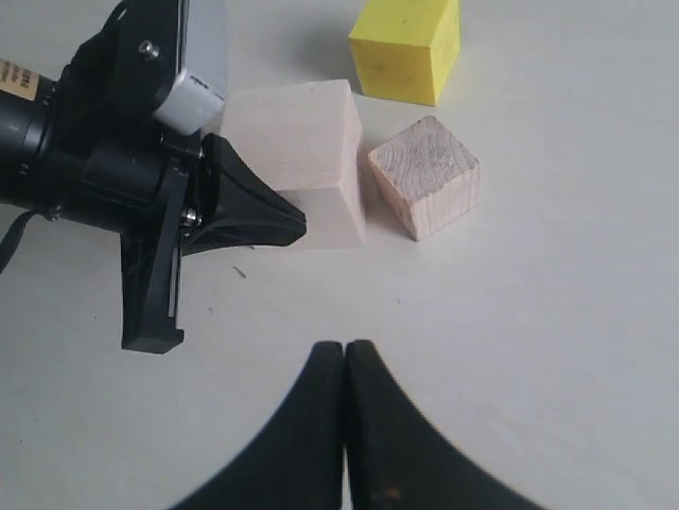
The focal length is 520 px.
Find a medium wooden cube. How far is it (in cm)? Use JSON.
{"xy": [424, 175], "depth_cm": 31.2}
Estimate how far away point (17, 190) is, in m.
0.220
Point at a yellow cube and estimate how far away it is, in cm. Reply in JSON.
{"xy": [403, 48], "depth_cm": 35.4}
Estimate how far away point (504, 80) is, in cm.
39.1
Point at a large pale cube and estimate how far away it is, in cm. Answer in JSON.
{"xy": [292, 132], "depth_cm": 31.3}
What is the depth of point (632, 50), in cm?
37.6
